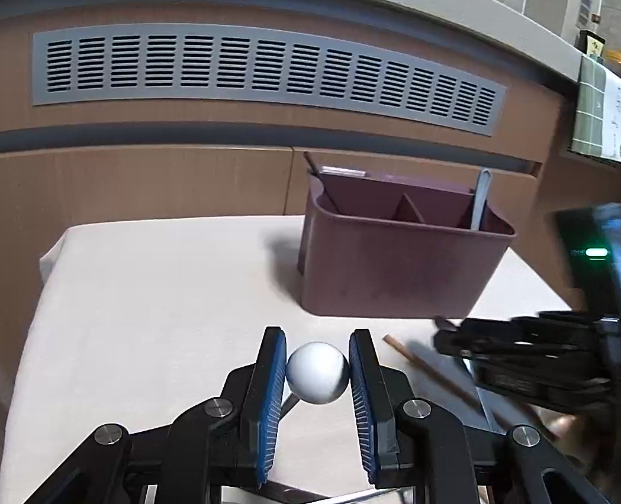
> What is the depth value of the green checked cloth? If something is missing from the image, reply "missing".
~0.468 meters
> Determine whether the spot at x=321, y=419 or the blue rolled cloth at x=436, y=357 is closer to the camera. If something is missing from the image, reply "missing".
missing
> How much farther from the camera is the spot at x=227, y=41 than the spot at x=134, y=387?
~0.088 meters
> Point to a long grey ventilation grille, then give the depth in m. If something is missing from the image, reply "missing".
x=267, y=80, 0.346 meters
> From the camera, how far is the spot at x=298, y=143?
~0.409 meters
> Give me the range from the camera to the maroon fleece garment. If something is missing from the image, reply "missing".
missing
